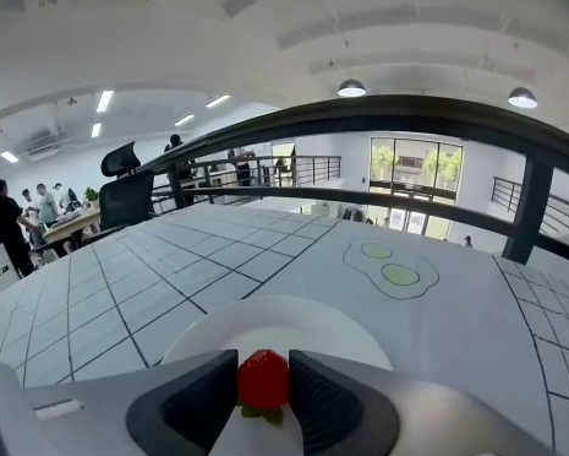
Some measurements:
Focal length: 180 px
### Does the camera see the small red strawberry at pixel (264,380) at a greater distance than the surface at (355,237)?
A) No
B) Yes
A

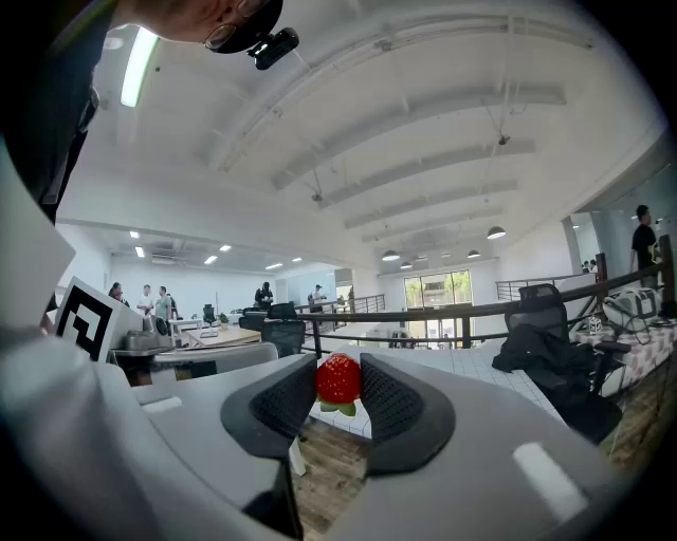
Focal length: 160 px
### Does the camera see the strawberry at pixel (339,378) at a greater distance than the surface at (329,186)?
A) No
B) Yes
A

